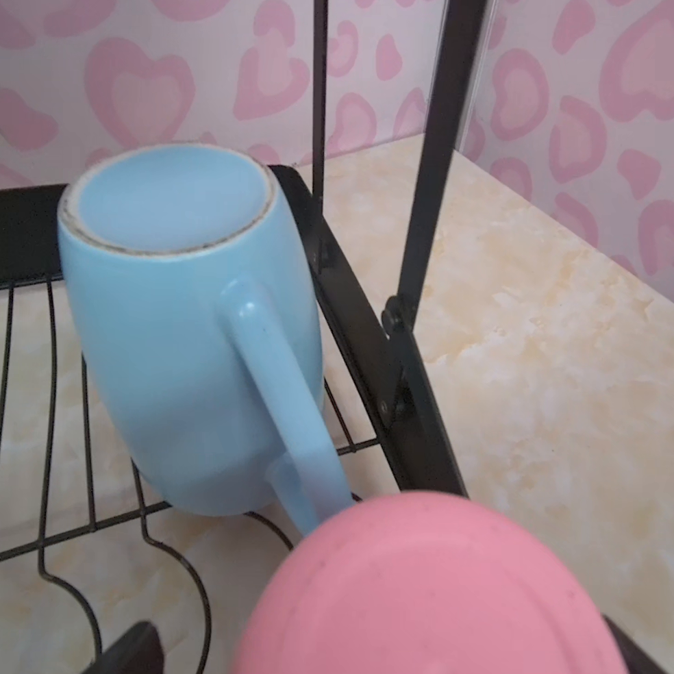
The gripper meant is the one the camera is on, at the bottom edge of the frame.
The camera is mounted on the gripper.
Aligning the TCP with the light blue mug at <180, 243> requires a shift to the left.
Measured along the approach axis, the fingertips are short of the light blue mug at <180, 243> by 6 cm.
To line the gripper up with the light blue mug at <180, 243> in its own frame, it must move 7 cm up.
